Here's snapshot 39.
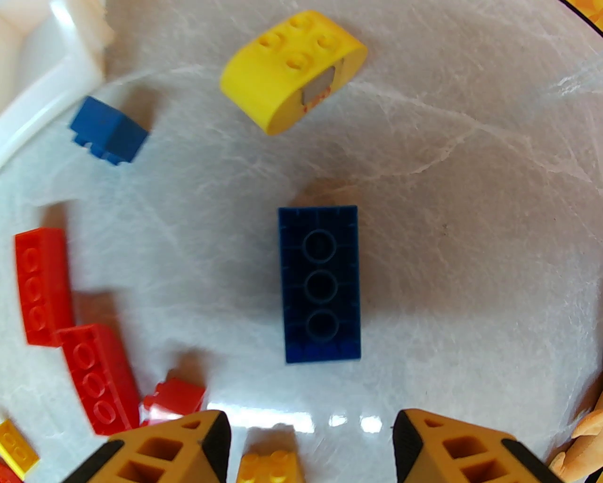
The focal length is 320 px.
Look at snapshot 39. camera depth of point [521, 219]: 155 mm
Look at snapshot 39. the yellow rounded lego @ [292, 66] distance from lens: 107 mm
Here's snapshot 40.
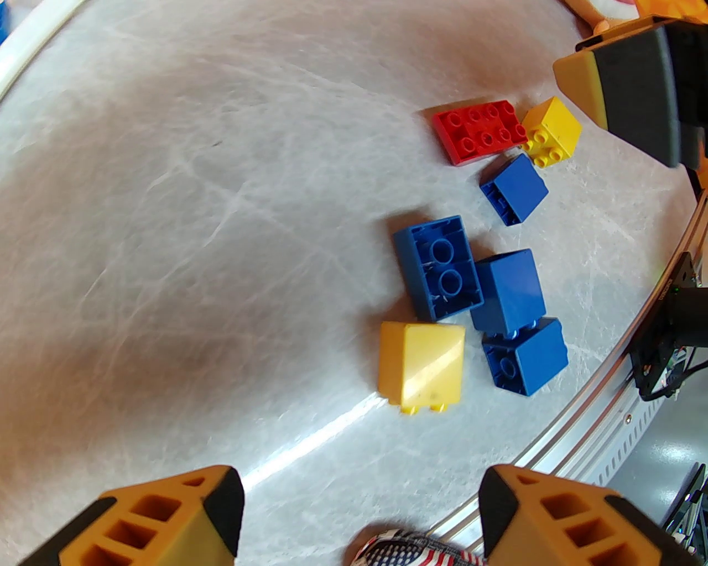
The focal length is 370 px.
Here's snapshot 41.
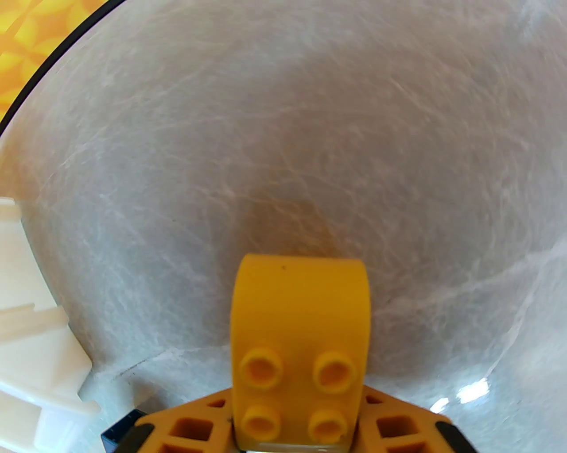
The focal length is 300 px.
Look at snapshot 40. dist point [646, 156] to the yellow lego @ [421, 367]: 376 mm
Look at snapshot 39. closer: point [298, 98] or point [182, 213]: point [298, 98]
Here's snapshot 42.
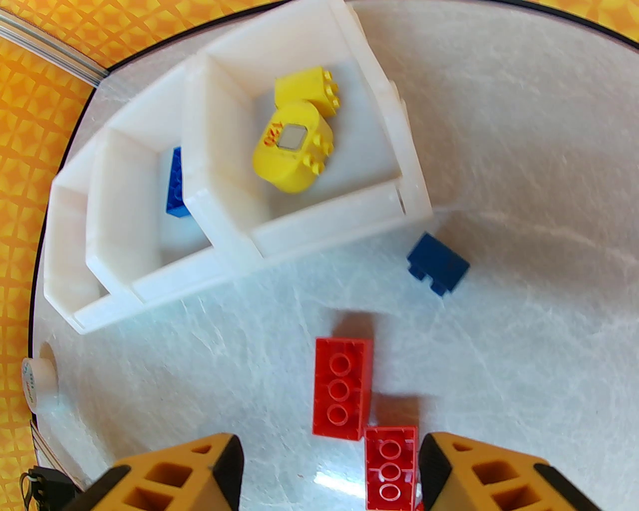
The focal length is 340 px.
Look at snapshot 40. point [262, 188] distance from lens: 176 mm
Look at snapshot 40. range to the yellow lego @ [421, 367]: 164 mm
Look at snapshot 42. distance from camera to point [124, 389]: 287 mm
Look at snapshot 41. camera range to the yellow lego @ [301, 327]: 60 mm
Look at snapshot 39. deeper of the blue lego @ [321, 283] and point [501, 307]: point [501, 307]
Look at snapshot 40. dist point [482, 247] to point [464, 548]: 209 mm
